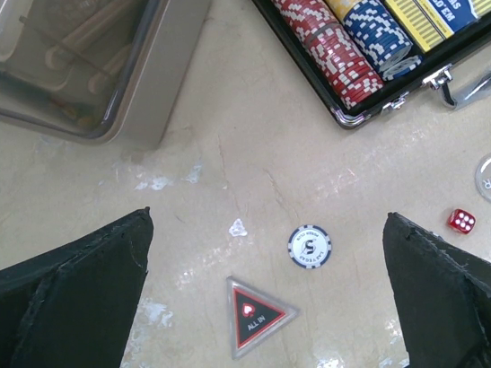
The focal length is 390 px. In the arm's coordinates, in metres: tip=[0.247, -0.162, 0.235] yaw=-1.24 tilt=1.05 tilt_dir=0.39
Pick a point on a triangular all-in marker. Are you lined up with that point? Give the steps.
Triangular all-in marker: pixel (259, 313)
Going straight down, the gripper lands at: (300, 230)
Offset right in the picture ≈ -0.036 m
Offset up in the picture ≈ -0.074 m
Picture right, in the arm's axes = (cos(yaw), sin(yaw)) = (cos(-1.24), sin(-1.24)) = (0.325, -0.946)
Picture up, in the arm's axes = (-sin(yaw), cos(yaw)) = (0.946, 0.325)
Move = offset right · picture right + offset up · picture up = -0.036 · (0.325, -0.946) + (-0.074) · (0.946, 0.325) = (-0.082, 0.010) m
New position = tip + move = (0.247, -0.162) + (-0.082, 0.010) = (0.165, -0.152) m
Distance to move = √((-0.082)² + 0.010²) = 0.083 m
Lined up (within 0.02 m)? 0.083 ≥ 0.02, so no
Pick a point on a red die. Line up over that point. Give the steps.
Red die: pixel (460, 222)
Going straight down, the gripper lands at: (300, 230)
Offset right in the picture ≈ 0.144 m
Offset up in the picture ≈ 0.008 m
Picture right, in the arm's axes = (cos(yaw), sin(yaw)) = (cos(-1.24), sin(-1.24)) = (0.325, -0.946)
Picture up, in the arm's axes = (-sin(yaw), cos(yaw)) = (0.946, 0.325)
Move = offset right · picture right + offset up · picture up = 0.144 · (0.325, -0.946) + 0.008 · (0.946, 0.325) = (0.054, -0.134) m
New position = tip + move = (0.247, -0.162) + (0.054, -0.134) = (0.301, -0.296) m
Distance to move = √(0.054² + (-0.134)²) = 0.144 m
Lined up to begin with (within 0.02 m)? 0.144 ≥ 0.02, so no
